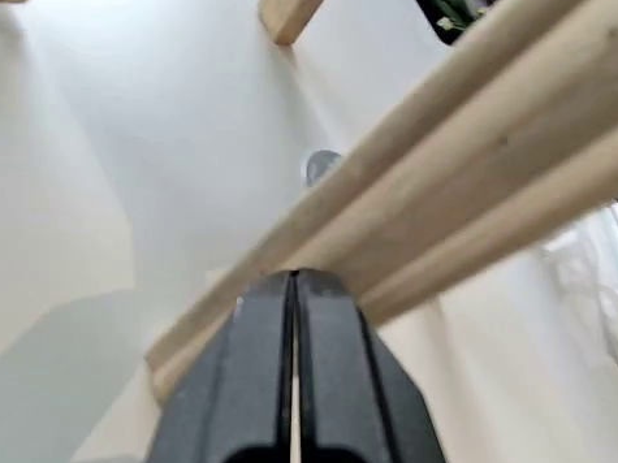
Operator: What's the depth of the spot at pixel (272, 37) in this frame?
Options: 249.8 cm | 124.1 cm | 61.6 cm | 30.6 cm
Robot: 30.6 cm
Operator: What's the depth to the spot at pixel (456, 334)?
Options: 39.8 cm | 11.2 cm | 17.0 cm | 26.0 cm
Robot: 26.0 cm
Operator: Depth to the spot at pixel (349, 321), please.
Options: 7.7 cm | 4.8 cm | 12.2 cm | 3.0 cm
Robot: 7.7 cm
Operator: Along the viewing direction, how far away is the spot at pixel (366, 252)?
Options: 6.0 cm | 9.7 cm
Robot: 9.7 cm
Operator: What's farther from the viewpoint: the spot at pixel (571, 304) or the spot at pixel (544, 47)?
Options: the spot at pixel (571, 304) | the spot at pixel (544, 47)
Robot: the spot at pixel (571, 304)
